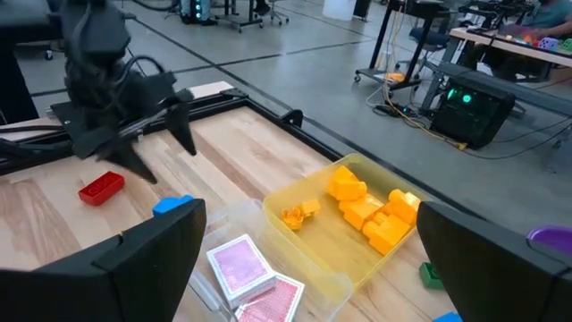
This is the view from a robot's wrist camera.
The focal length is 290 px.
How far do the fingertips need to slide left or right to match up with the pink-backed card near (245, 274)? Close to 0.06 m to the left.
The gripper should point straight at the yellow tray near (331, 241). How far must it move in each in-plane direction? Move the gripper 0.06 m to the right and 0.24 m down.
How far is it, along the gripper's heading, from the fingertips to the pink-backed card near (245, 274)? About 0.21 m, forward only.
In the picture from the camera on the wrist, what's the up/down difference between the pink-backed card near (245, 274) and the gripper's direction line? A correction of 0.21 m down.
